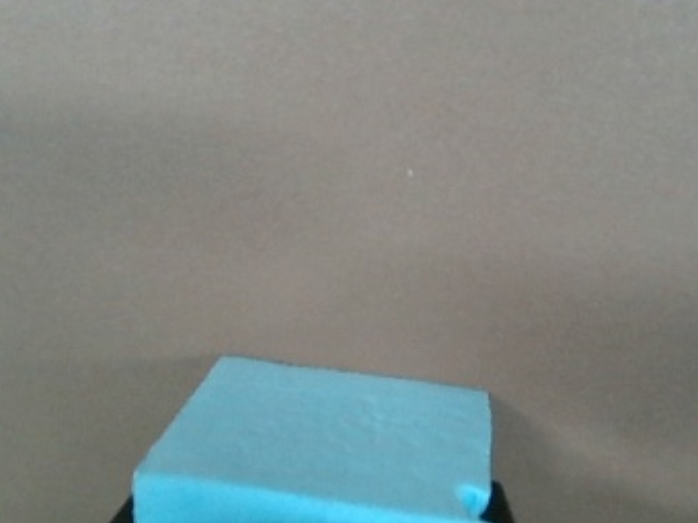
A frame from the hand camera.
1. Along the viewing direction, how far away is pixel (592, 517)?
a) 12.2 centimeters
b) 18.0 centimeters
b
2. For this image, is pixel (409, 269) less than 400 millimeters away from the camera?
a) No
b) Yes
b
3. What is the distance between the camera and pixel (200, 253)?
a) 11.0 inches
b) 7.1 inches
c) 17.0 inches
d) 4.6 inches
b
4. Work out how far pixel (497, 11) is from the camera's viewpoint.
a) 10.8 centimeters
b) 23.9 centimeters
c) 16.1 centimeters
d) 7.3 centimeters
c
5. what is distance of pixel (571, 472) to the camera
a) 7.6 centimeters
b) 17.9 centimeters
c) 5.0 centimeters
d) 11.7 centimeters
b
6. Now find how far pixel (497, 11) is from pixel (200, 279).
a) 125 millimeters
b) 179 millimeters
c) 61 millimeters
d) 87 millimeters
d
